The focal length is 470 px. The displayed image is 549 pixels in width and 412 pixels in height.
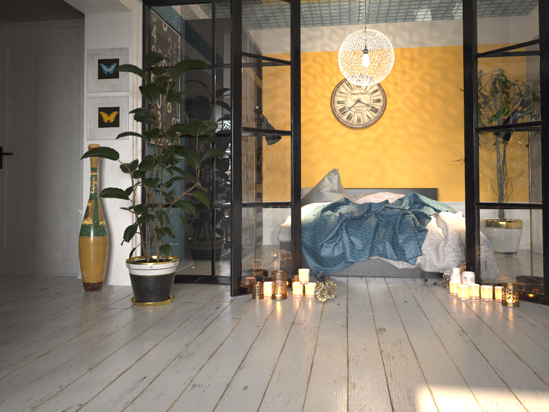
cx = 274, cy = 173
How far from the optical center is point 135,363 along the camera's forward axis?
2135 millimetres

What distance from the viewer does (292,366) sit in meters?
2.09

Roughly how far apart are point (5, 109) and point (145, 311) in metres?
2.65

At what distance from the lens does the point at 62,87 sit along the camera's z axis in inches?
172

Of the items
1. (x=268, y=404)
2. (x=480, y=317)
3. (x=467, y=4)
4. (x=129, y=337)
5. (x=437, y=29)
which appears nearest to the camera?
(x=268, y=404)

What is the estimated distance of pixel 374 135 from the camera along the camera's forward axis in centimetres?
631

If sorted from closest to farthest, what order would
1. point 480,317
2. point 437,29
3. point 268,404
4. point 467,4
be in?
point 268,404
point 480,317
point 467,4
point 437,29

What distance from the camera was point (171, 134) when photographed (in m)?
3.62

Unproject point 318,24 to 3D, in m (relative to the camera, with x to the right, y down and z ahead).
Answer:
(0.59, -2.00, 6.40)

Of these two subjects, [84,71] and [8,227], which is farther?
[8,227]

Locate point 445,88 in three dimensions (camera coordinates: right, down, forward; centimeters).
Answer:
(223, -111, 619)

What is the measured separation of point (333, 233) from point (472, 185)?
119 centimetres

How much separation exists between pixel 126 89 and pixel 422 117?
3.94m

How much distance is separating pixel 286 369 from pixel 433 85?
5048mm

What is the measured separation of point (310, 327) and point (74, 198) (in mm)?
2662

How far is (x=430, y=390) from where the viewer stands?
6.05ft

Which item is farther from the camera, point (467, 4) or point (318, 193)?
point (318, 193)

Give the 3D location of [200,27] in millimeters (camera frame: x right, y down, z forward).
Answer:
(-613, -1217, 3943)

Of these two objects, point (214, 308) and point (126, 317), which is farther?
point (214, 308)

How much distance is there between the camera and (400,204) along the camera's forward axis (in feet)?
15.1

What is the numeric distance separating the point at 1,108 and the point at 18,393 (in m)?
3.37

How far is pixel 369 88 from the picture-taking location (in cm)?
630

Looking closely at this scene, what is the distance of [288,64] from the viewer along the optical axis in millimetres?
3731
